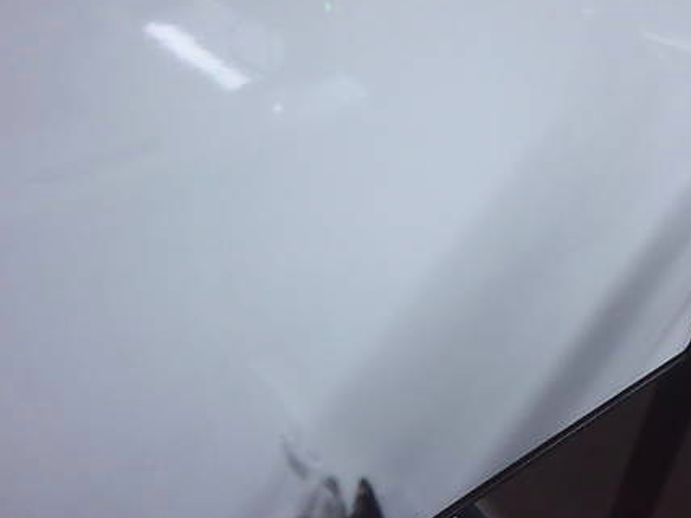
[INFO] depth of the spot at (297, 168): 31 cm
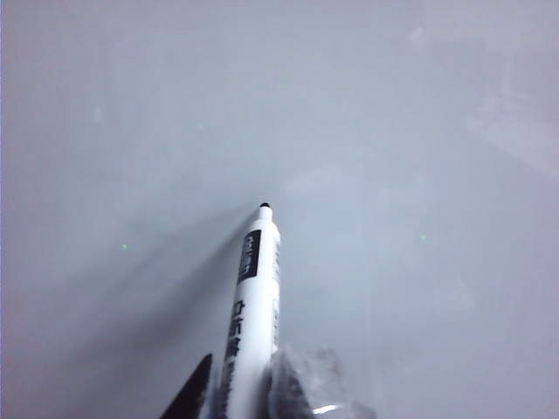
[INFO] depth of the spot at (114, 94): 19 cm
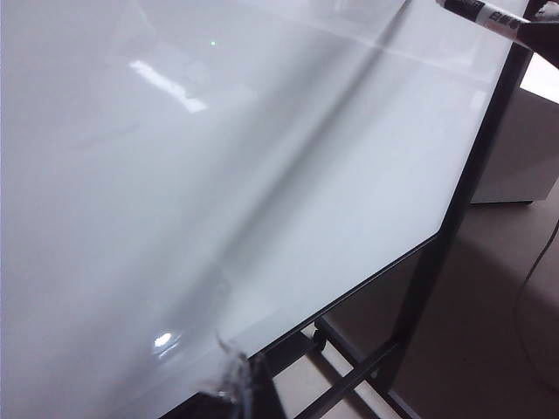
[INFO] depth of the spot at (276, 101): 31 cm
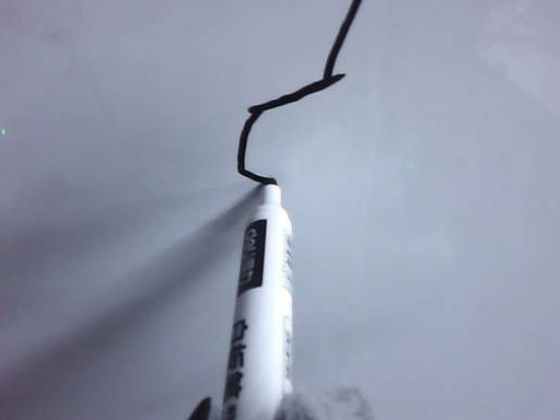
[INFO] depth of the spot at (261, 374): 11 cm
